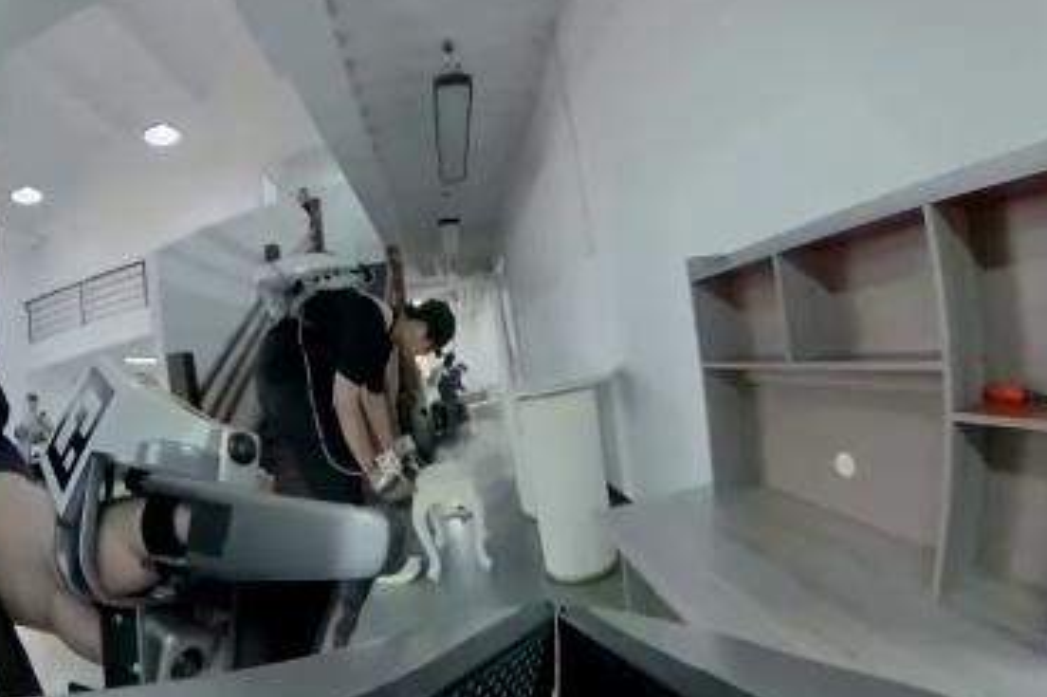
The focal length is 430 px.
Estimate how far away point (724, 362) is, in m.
0.92
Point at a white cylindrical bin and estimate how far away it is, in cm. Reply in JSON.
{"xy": [559, 422], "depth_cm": 140.7}
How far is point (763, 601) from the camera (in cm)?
55.5
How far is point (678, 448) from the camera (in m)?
1.44
